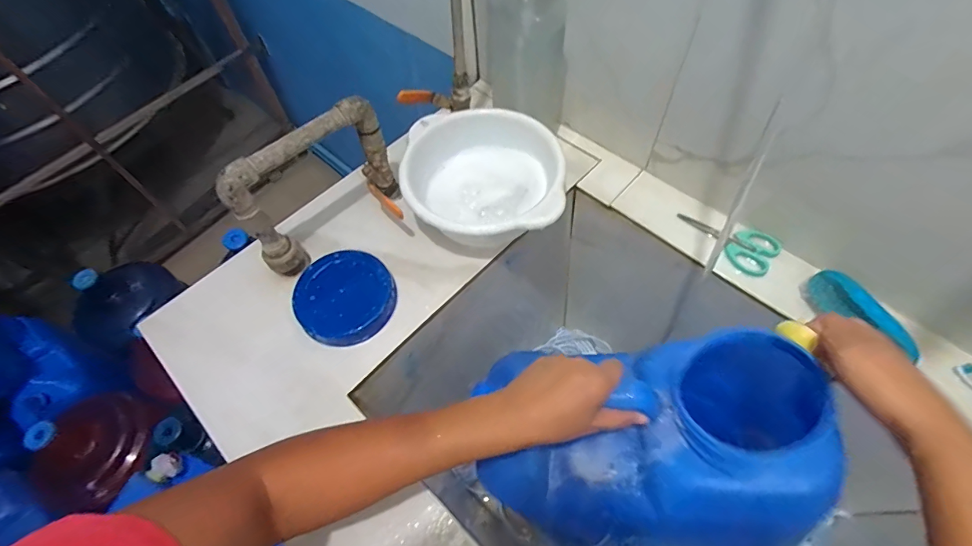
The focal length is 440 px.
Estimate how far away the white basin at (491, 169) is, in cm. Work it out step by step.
Edges: (398, 177), (565, 177)
Physical span ≈ 21.6 cm
Span in the image = 565 - 398 = 167 px
Depth = focal length × physical span / span in the image = 440 × 21.6 / 167 = 56.9 cm
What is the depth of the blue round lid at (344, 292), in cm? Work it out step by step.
Edges: (291, 298), (397, 298)
Physical span ≈ 13.0 cm
Span in the image = 397 - 291 = 106 px
Depth = focal length × physical span / span in the image = 440 × 13.0 / 106 = 54.0 cm
